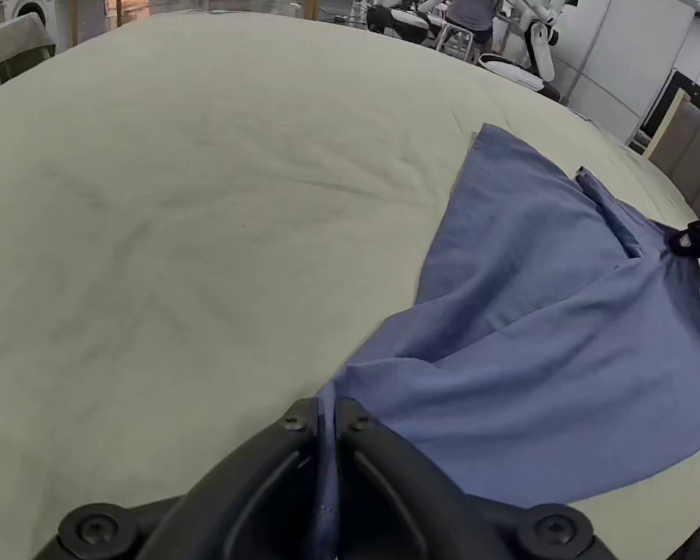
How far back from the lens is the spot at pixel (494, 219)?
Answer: About 227mm.
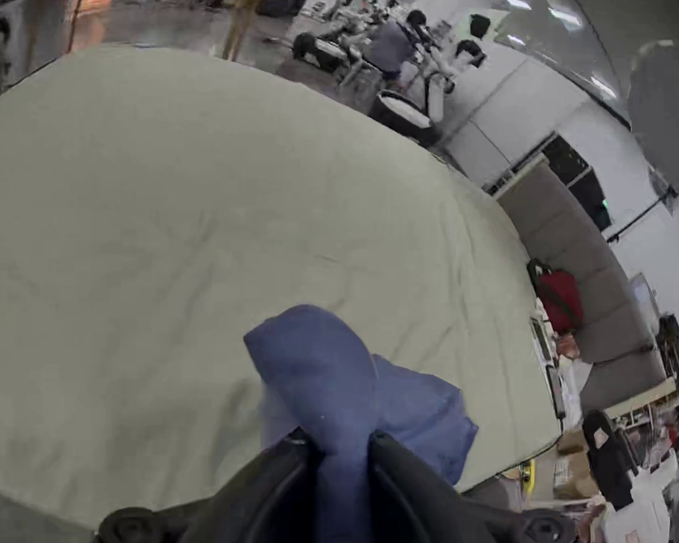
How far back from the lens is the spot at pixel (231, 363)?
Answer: About 245mm.
